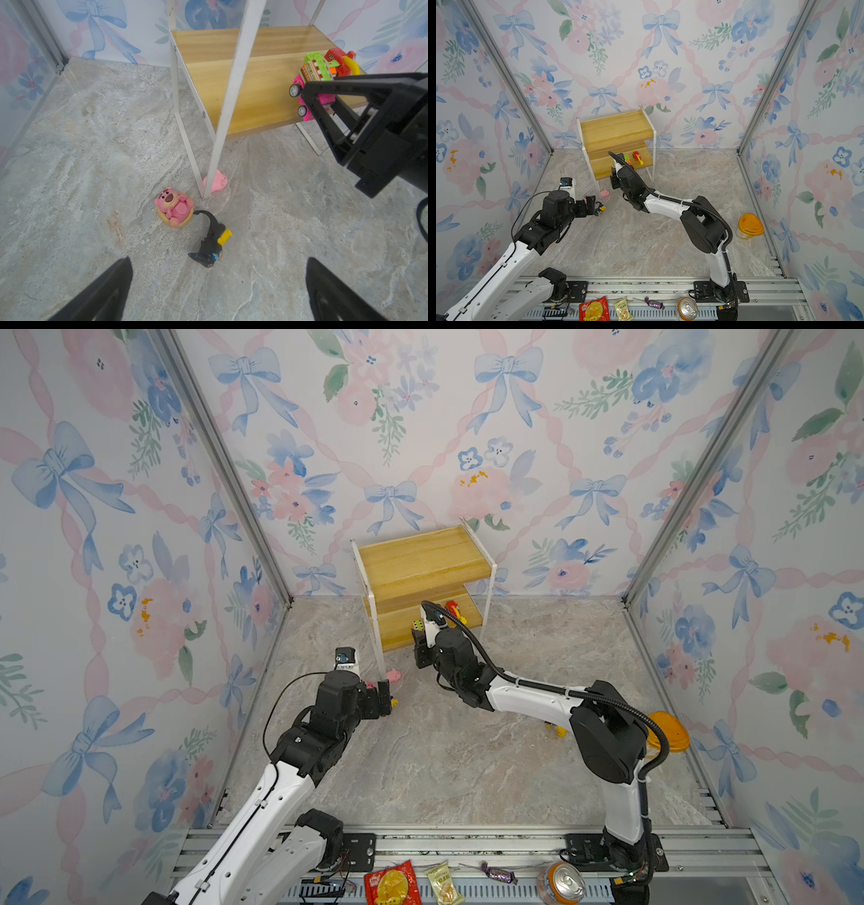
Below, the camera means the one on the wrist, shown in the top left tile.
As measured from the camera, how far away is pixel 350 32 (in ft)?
1.545

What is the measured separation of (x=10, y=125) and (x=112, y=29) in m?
0.298

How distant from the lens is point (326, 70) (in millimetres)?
203

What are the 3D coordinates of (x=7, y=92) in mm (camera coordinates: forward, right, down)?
(376, -421, -130)

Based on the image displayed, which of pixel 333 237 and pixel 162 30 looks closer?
pixel 333 237

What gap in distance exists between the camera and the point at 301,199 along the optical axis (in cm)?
34.7

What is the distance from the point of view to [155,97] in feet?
1.433

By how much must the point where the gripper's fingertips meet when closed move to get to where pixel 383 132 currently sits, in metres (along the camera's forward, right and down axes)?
(0.025, 0.112, -0.070)

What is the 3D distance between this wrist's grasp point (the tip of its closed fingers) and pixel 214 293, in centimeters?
20.6

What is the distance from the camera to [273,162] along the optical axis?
384 mm

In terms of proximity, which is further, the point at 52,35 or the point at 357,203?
the point at 52,35

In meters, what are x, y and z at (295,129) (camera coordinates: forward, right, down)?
(0.442, 0.200, -0.071)

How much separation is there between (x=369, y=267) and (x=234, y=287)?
0.786 ft

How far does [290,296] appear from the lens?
0.867ft

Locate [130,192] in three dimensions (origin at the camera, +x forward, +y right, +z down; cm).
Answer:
(31.4, -14.5, 5.2)

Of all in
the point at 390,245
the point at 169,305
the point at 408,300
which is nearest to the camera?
the point at 169,305

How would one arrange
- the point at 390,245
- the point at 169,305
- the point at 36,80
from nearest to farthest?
the point at 169,305 < the point at 390,245 < the point at 36,80

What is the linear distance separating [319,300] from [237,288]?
219 millimetres

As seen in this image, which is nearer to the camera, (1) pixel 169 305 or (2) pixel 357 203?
(1) pixel 169 305

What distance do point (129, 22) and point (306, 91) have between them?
1.518 feet

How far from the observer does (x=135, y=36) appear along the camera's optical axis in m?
0.465

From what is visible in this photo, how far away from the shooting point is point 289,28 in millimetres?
342

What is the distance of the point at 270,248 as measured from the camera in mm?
295

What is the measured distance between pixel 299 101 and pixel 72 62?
0.545m

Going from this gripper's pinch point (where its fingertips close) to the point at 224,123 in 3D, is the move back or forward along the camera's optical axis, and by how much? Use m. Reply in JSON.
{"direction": "forward", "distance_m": 0.078}

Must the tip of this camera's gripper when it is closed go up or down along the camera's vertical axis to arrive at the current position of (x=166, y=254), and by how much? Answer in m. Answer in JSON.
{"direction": "down", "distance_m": 0.081}

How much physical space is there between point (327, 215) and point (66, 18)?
69.7 cm
